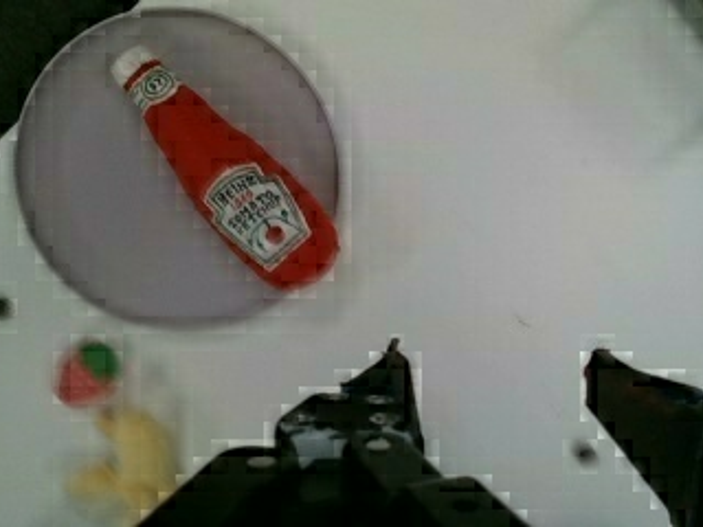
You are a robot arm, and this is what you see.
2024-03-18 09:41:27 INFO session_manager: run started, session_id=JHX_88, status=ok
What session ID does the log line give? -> The session ID is JHX_88.
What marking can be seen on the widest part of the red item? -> It has a pale Heinz tomato ketchup label with a picture of a tomato.
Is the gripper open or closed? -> Open
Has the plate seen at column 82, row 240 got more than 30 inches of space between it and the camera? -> no
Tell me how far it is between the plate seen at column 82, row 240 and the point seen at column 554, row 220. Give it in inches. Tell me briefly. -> Somewhere around 14.7 inches.
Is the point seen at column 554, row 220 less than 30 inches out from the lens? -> yes
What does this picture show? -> A robot gripper is over a white surface that holds a round greyish plate with a red ketchup bottle on it, plus a small red and green object and a yellow one.
